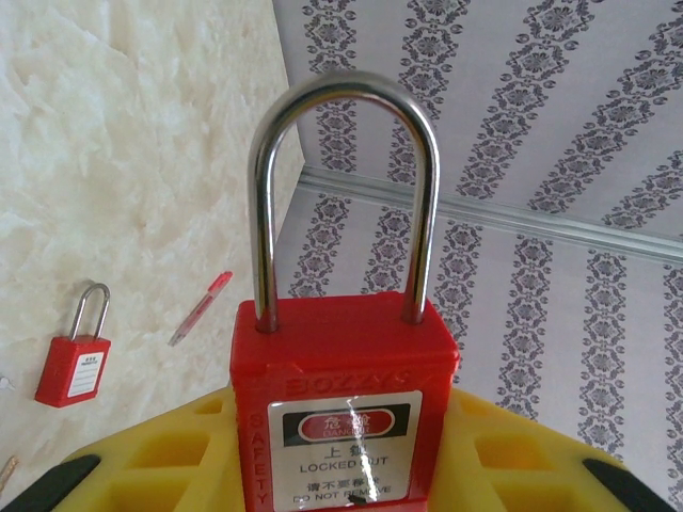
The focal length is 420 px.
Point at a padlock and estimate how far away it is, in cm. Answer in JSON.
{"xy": [77, 356], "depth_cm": 29.1}
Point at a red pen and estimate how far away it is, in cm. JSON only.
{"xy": [226, 276], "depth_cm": 56.5}
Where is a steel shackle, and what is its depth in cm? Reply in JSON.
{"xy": [374, 88], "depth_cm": 5.7}
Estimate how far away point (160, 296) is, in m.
0.420
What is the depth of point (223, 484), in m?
0.061
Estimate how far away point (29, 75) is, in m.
0.231
